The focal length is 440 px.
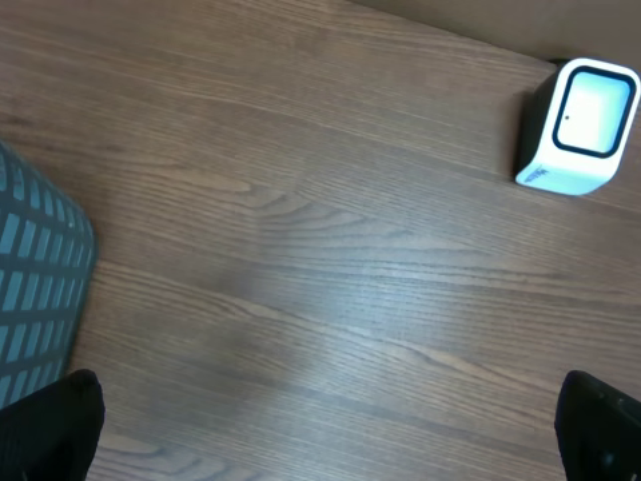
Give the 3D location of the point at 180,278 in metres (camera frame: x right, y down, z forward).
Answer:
(-0.147, 0.040, 0.457)

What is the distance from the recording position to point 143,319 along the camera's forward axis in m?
0.448

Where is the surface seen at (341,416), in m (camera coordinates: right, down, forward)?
(0.021, 0.182, 0.447)

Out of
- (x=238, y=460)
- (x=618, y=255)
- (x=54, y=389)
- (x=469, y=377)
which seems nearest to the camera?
(x=54, y=389)

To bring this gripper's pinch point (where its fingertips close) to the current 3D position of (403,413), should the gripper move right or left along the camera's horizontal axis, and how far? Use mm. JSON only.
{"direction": "right", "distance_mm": 88}

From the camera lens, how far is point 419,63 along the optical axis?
517 millimetres

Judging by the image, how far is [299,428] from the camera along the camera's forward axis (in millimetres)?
443

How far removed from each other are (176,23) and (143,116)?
120mm

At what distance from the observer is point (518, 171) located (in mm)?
489

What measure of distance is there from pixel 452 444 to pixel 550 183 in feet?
0.995

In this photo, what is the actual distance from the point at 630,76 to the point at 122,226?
546 mm

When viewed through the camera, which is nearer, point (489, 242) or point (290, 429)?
point (290, 429)

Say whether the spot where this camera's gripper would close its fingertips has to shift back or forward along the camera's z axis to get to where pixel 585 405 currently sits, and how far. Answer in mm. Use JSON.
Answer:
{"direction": "back", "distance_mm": 18}

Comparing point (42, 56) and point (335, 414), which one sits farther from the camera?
point (42, 56)

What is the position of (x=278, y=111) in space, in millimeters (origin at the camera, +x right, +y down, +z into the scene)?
(-48, -146, 494)

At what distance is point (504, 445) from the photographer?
45.5 centimetres

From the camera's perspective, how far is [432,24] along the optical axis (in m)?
0.525

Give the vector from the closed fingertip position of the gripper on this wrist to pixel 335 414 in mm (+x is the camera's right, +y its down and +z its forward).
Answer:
(16, 146, 352)

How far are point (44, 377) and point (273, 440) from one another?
21.9 cm

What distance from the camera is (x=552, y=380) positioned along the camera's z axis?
0.470 m

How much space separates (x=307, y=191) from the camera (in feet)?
1.581

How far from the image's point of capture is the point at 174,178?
0.473m

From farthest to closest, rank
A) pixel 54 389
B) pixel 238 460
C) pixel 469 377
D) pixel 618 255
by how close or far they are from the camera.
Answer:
pixel 618 255 → pixel 469 377 → pixel 238 460 → pixel 54 389

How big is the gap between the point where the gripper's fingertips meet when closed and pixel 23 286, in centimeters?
29.0

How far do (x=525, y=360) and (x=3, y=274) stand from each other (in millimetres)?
481

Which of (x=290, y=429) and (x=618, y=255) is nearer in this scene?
(x=290, y=429)

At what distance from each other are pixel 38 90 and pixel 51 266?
0.256 meters
